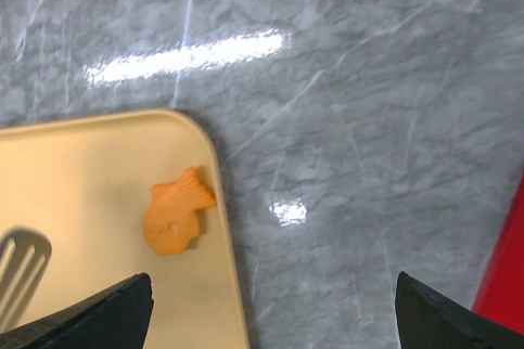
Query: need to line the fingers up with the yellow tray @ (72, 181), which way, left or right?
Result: left
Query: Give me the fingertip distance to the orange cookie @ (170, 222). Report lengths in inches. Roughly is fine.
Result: around 6in
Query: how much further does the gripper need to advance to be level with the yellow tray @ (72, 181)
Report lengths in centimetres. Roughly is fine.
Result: around 13cm
